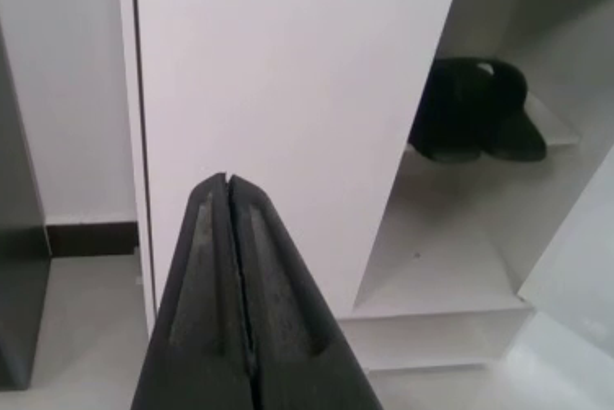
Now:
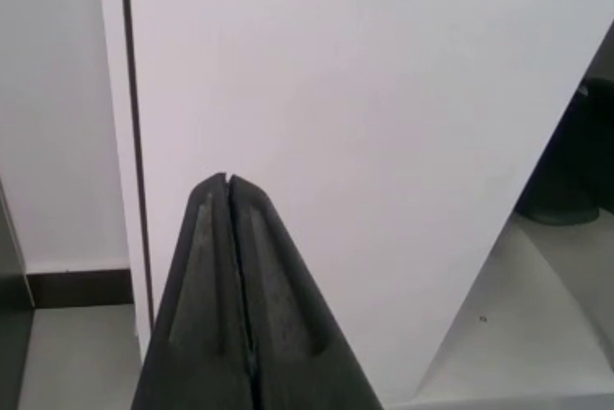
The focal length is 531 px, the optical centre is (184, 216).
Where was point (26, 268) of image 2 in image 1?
[46, 220]
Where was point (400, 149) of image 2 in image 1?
[320, 97]
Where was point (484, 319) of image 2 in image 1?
[418, 255]
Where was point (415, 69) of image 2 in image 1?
[323, 40]
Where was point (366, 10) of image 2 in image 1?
[286, 1]
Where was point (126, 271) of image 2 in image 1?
[134, 224]
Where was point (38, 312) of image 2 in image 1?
[54, 261]
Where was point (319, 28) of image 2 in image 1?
[256, 12]
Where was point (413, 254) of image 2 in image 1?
[339, 180]
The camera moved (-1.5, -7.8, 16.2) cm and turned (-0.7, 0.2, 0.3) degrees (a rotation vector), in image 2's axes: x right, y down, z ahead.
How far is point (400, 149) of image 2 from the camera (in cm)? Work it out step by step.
In image 1: (320, 97)
Lens distortion: small
Without the rotation = (320, 97) rotated by (0.7, -0.2, -0.3) degrees = (318, 90)
Disparity in x = 318 - 400 = -82 px
Pixels from centre = 318 - 184 = 134 px
Depth = (focal length * move right - pixels from centre * move ahead) / disparity = (531 * (-1.5) - 134 * 16.2) / (-82) = (-796.5 - 2170.8) / (-82) = -2967.3 / (-82) = 36.2 cm
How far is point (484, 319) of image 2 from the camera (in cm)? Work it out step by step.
In image 1: (418, 255)
Lens distortion: small
Without the rotation = (418, 255) rotated by (0.7, -0.2, -0.3) degrees = (416, 247)
Disparity in y = 247 - 319 = -72 px
Pixels from centre = 247 - 216 = 31 px
Depth = (focal length * move down - pixels from centre * move ahead) / disparity = (531 * (-7.8) - 31 * 16.2) / (-72) = (-4141.8 - 502.2) / (-72) = -4644 / (-72) = 64.5 cm
